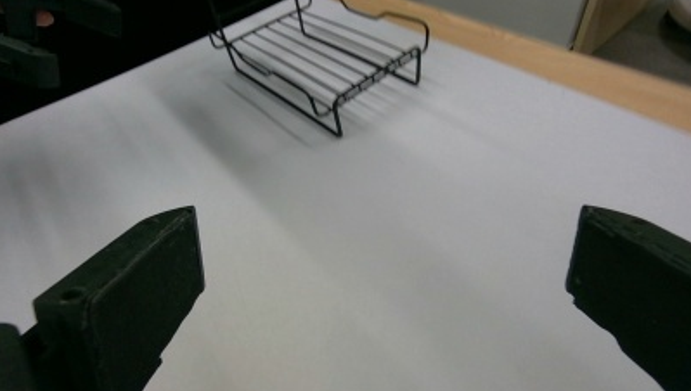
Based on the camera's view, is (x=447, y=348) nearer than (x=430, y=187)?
Yes

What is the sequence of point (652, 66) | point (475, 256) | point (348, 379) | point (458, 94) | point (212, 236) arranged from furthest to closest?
point (652, 66) > point (458, 94) > point (212, 236) > point (475, 256) > point (348, 379)

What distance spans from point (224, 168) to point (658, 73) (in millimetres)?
1543

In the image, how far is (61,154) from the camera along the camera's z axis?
0.384 m

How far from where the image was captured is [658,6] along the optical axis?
59.75 inches

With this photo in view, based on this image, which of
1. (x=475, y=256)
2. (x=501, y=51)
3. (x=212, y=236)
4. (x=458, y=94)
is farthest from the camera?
(x=501, y=51)

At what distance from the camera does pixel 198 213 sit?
308 millimetres

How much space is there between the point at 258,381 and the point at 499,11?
156.7 centimetres

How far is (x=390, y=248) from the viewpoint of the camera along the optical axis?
0.864 ft

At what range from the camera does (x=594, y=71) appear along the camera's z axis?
0.383m

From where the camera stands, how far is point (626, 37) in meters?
1.417

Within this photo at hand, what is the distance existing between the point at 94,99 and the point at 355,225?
1.247ft

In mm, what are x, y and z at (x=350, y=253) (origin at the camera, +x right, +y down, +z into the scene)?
(4, 41, 265)

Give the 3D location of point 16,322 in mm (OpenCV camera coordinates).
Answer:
(-228, 88, 260)

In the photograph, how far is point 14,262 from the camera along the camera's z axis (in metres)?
0.296

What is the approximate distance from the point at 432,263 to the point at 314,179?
0.400 feet

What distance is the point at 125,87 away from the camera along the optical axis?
0.460 meters

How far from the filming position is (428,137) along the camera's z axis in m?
0.333

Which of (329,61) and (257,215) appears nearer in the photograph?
(257,215)

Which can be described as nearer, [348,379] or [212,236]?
[348,379]

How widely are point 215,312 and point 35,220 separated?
0.205 metres

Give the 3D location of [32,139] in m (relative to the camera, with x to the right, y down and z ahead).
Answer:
(-0.343, -0.062, 0.410)

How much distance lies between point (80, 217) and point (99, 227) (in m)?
0.027
